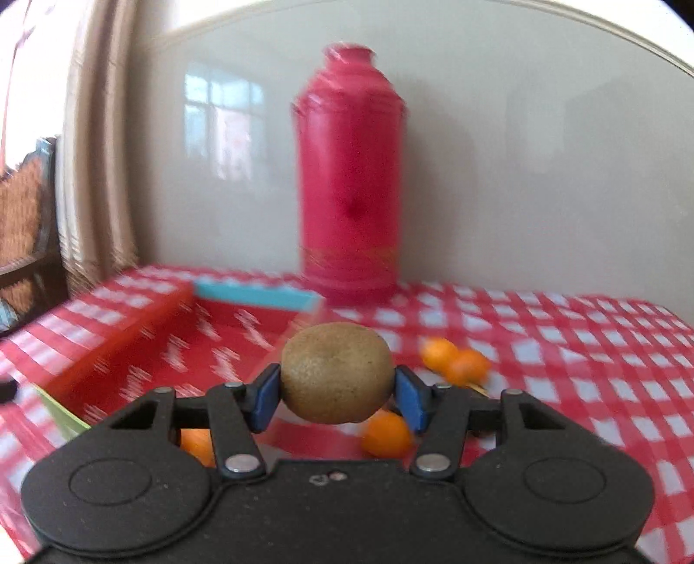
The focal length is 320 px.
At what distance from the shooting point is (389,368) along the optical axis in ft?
0.40

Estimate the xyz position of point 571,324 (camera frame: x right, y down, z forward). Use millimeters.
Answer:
(326, 42, 367)

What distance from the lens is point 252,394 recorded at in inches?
3.94

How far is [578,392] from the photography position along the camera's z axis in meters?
0.24

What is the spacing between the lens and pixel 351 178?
35.9 centimetres

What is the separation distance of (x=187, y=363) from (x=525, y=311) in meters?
0.44

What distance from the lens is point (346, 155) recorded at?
1.156 ft

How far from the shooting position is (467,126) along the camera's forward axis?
438 millimetres

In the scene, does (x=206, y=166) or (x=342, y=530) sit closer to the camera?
(x=342, y=530)

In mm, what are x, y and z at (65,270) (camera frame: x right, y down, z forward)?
(-697, -62, 602)

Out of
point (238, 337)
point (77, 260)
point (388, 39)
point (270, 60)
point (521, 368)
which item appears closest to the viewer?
point (521, 368)

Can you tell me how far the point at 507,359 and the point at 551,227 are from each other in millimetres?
296

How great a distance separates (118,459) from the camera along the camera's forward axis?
0.159 feet

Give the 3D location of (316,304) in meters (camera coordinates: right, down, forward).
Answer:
(-0.021, 0.010, 0.312)

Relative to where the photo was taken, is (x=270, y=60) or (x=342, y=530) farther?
(x=270, y=60)

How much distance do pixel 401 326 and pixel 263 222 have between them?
13.55 inches

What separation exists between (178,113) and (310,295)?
1.795ft

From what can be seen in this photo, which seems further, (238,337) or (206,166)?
(206,166)

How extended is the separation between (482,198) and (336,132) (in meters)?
0.27

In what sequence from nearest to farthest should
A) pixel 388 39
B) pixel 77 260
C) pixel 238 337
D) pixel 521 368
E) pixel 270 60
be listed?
pixel 521 368 → pixel 238 337 → pixel 388 39 → pixel 270 60 → pixel 77 260

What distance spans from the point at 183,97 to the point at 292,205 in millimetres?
358

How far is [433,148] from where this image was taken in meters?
0.47

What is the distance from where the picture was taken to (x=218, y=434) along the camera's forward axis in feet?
0.22
